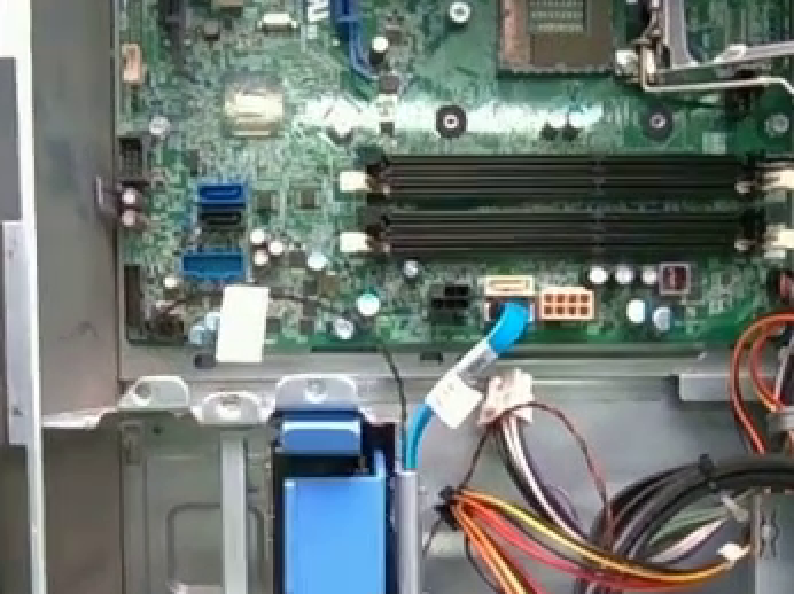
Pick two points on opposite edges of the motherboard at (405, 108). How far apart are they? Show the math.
Real span ≈ 24.4 cm
Edge pixels: (118, 108), (792, 108)
Apparent span = 792 - 118 = 674 px
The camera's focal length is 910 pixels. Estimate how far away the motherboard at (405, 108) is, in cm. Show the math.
Distance = focal length · real span / apparent span = 910 · 24.4 / 674 = 32.9 cm
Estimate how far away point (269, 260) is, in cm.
32.8
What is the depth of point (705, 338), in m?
0.33
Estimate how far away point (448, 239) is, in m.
0.32
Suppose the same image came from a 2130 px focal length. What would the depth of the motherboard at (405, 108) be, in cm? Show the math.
Distance = focal length · real span / apparent span = 2130 · 24.4 / 674 = 77.1 cm
